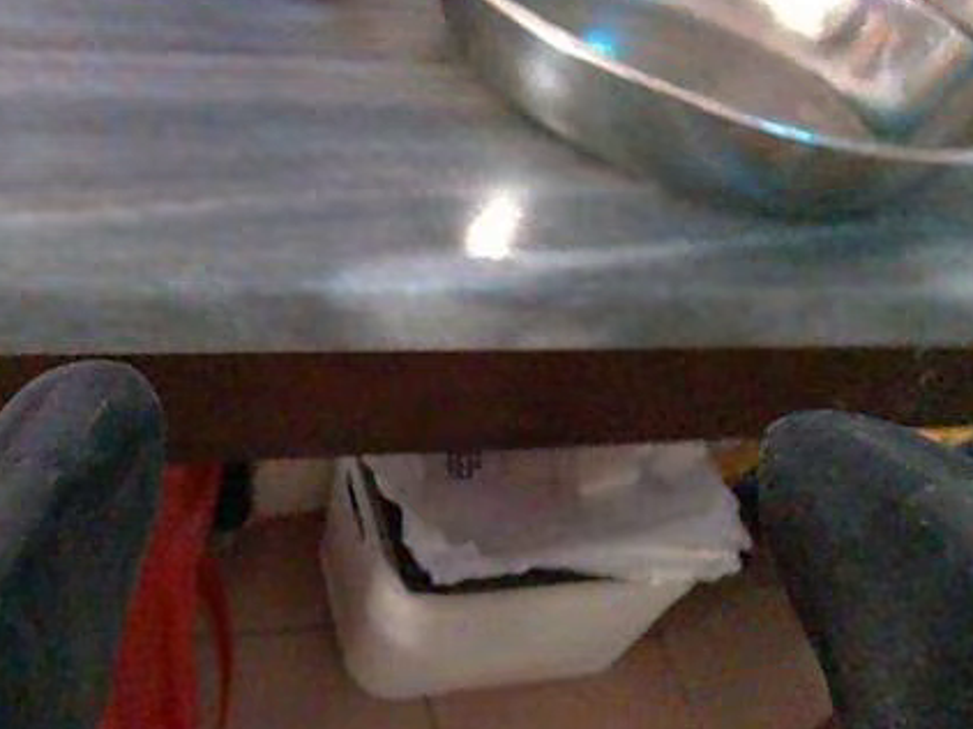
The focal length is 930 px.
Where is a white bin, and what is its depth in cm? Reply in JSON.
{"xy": [413, 644], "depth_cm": 79.9}
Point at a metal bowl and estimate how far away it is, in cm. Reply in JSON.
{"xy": [704, 49], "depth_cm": 28.1}
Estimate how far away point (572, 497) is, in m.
0.760
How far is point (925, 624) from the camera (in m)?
0.073
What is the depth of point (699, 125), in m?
0.191
